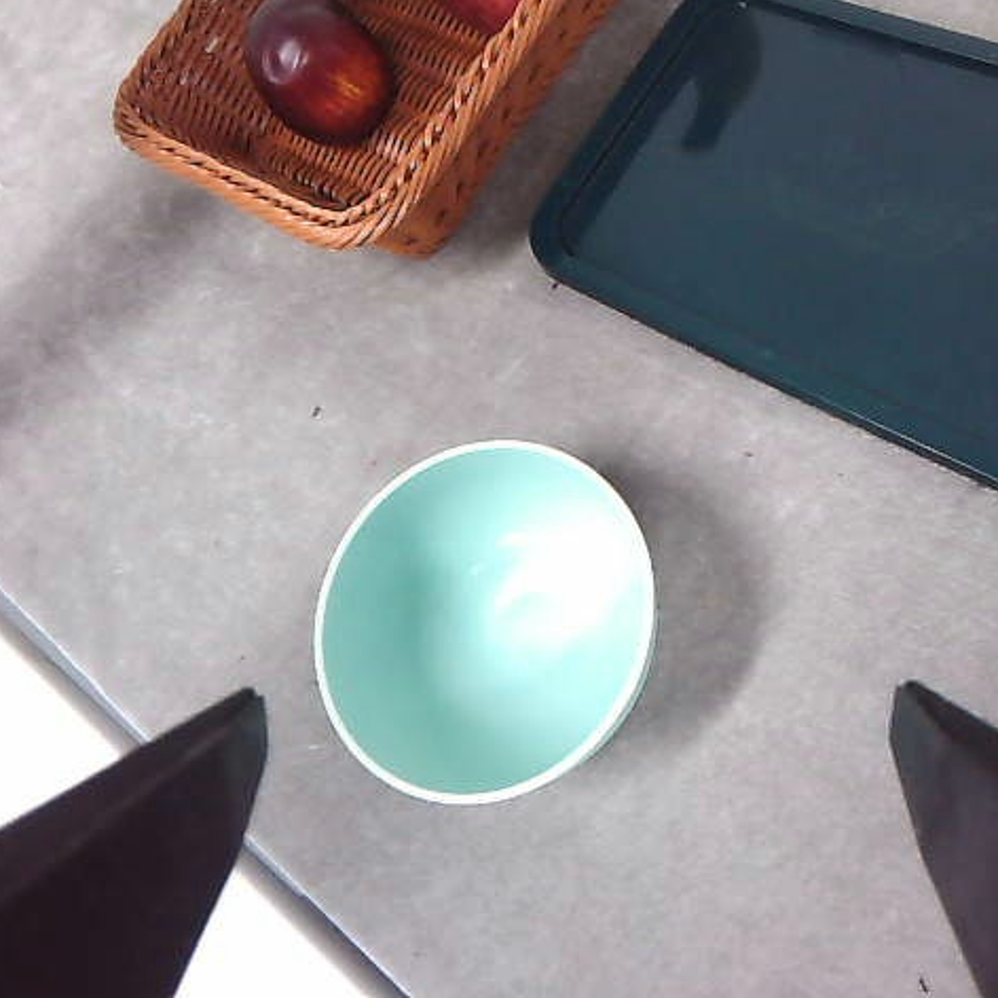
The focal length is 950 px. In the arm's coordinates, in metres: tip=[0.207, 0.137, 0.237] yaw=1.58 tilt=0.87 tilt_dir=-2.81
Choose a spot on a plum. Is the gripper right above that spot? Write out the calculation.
Plum: at (320, 64)
Where the gripper would land: (812, 847)
Gap right in the picture: about -0.174 m
Gap up in the picture: about 0.326 m
Picture right, in the arm's axes = (cos(yaw), sin(yaw)) = (cos(1.58), sin(1.58)) = (-0.009, 1.000)
Picture up, in the arm's axes = (-sin(yaw), cos(yaw)) = (-1.000, -0.009)
Move = gap right * picture right + gap up * picture up = -0.174 * (-0.009, 1.000) + 0.326 * (-1.000, -0.009) = (-0.324, -0.177) m
Goal = tip + move = (0.207, 0.137) + (-0.324, -0.177) = (-0.117, -0.040) m
Length of the move = sqrt((-0.324)^2 + (-0.177)^2) = 0.369 m
Lined up (within 0.02 m)? 0.369 >= 0.02, so no
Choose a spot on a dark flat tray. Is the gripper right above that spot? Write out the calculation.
Dark flat tray: at (901, 237)
Where the gripper would land: (812, 847)
Gap right in the picture: about 0.056 m
Gap up in the picture: about 0.216 m
Picture right, in the arm's axes = (cos(yaw), sin(yaw)) = (cos(1.58), sin(1.58)) = (-0.009, 1.000)
Picture up, in the arm's axes = (-sin(yaw), cos(yaw)) = (-1.000, -0.009)
Move = gap right * picture right + gap up * picture up = 0.056 * (-0.009, 1.000) + 0.216 * (-1.000, -0.009) = (-0.217, 0.054) m
Goal = tip + move = (0.207, 0.137) + (-0.217, 0.054) = (-0.010, 0.191) m
Length of the move = sqrt((-0.217)^2 + 0.054^2) = 0.224 m
Lined up (within 0.02 m)? 0.224 >= 0.02, so no
